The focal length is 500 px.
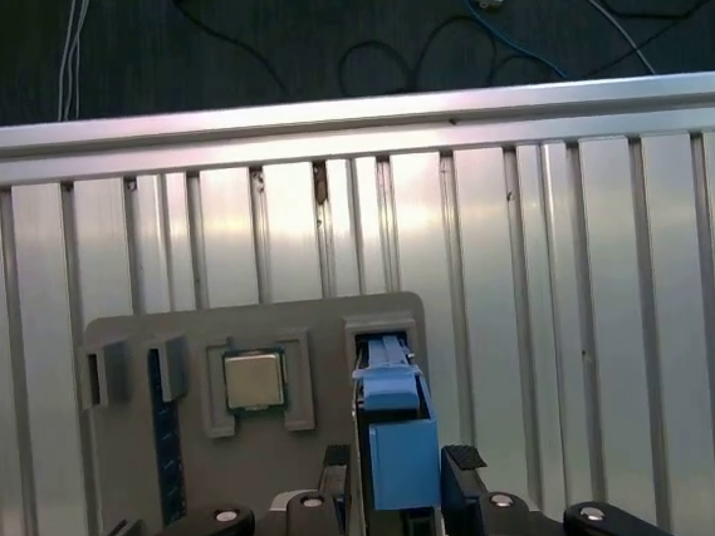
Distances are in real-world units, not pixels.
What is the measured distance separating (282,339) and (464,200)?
0.142 metres

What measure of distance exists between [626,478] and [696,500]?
0.047m

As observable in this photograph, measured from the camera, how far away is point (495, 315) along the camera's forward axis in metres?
0.311

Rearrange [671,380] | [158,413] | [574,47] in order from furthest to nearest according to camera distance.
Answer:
[574,47] > [671,380] > [158,413]

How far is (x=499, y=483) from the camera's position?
30.7cm

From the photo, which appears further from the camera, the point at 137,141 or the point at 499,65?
the point at 499,65

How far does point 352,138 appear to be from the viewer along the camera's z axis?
1.034 feet

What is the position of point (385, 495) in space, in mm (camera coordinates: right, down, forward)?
(8, 69, 150)

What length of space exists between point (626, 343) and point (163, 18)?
4.085 ft

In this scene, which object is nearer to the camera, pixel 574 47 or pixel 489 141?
pixel 489 141

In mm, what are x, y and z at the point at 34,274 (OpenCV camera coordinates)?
(-205, 4, 316)

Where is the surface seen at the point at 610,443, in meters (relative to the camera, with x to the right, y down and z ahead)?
(0.159, 0.111, 0.307)

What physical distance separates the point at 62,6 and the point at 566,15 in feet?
3.903

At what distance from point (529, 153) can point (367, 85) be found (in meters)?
0.923

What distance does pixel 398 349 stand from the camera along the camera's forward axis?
219 mm

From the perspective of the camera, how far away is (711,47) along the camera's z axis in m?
1.153

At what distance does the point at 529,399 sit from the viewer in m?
0.310

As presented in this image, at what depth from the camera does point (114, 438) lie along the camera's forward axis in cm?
30.4

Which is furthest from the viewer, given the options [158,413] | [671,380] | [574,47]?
[574,47]

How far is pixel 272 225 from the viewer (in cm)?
31.4

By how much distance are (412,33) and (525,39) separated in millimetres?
265

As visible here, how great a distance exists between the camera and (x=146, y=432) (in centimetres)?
30.3
